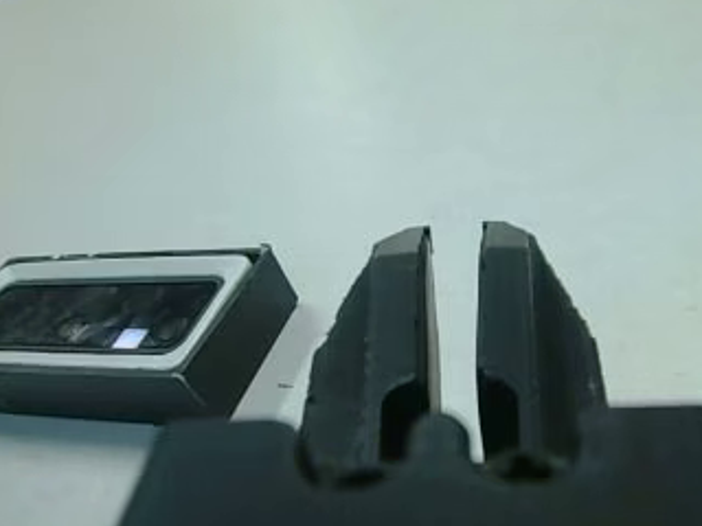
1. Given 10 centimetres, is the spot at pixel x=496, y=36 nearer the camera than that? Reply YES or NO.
NO
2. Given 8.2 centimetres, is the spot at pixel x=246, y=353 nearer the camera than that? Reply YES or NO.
NO
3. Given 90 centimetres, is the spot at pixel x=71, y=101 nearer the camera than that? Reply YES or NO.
YES
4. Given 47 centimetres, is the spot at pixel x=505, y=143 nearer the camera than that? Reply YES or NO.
YES
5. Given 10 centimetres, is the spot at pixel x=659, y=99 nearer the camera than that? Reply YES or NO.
NO
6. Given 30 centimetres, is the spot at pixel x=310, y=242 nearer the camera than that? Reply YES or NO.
YES
